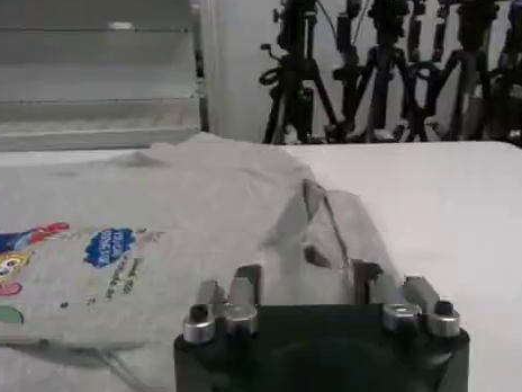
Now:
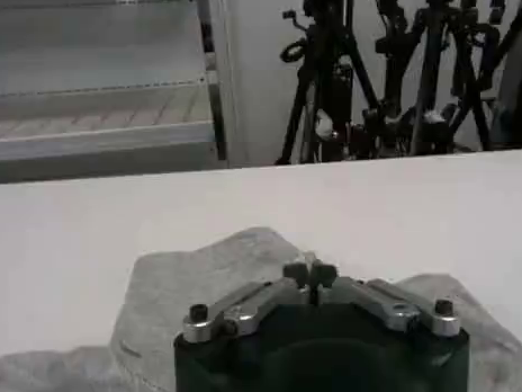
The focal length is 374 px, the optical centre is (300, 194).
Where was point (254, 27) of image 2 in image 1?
[238, 56]
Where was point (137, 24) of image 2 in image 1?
[138, 48]
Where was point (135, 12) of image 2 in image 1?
[134, 39]
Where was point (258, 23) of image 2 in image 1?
[241, 52]
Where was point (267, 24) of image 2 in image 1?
[248, 53]
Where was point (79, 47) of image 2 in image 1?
[87, 65]
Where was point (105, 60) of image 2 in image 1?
[110, 76]
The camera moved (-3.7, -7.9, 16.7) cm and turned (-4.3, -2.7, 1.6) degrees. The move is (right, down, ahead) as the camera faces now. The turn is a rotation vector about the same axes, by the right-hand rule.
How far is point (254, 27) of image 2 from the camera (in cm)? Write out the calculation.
Match in image 1: (238, 56)
Lens distortion: small
With the camera's turn undone = (238, 56) rotated by (4.3, 2.7, -1.6) degrees = (250, 26)
Parallax in x = 250 - 254 = -4 px, too small to triangulate
Depth by eye ≈ 113.7 cm
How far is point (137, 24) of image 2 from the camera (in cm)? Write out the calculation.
Match in image 1: (138, 48)
Lens distortion: small
With the camera's turn undone = (138, 48) rotated by (4.3, 2.7, -1.6) degrees = (149, 22)
Parallax in x = 149 - 137 = 12 px
Pixels from centre = 149 - 300 = -151 px
Depth = (focal length * move right - pixels from centre * move ahead) / parallax = (374 * (-3.7) - (-151) * 16.7) / 12 = (-1383.8 - (-2521.7)) / 12 = 1137.9 / 12 = 94.8 cm
